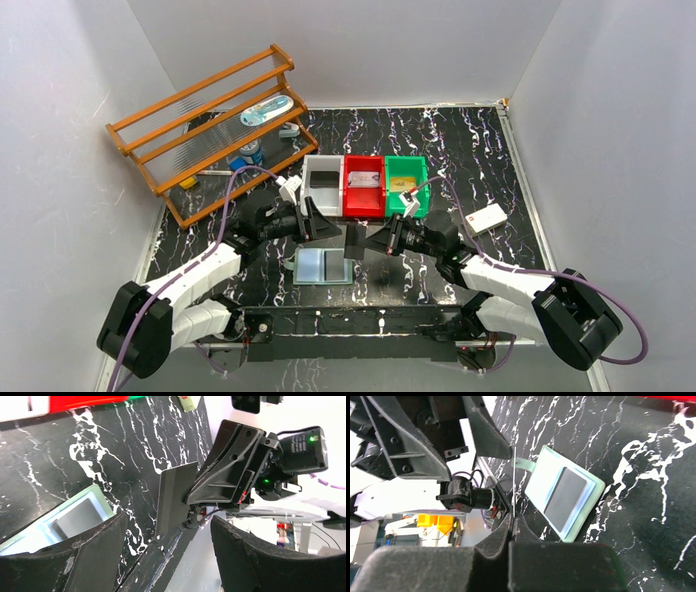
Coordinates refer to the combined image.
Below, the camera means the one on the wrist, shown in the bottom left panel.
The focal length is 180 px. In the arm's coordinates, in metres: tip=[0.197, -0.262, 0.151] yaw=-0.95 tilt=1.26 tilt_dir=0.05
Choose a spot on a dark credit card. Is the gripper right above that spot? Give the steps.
Dark credit card: pixel (175, 496)
Spot straight below the gripper: (78, 512)
Error right in the image ≈ 0.043 m
Error up in the image ≈ 0.019 m
Image right, in the arm's axes = (cos(yaw), sin(yaw)) = (cos(-0.95), sin(-0.95)) = (0.582, -0.813)
Image up, in the arm's axes = (-sin(yaw), cos(yaw)) = (0.813, 0.582)
Move = error right · image right + error up · image up = 0.043 · (0.582, -0.813) + 0.019 · (0.813, 0.582) = (0.040, -0.024) m
Target = tip + move = (0.197, -0.262) + (0.040, -0.024) = (0.237, -0.286) m
Length of the move = √(0.040² + (-0.024)²) = 0.047 m
Lined up (within 0.02 m)? 0.047 ≥ 0.02, so no
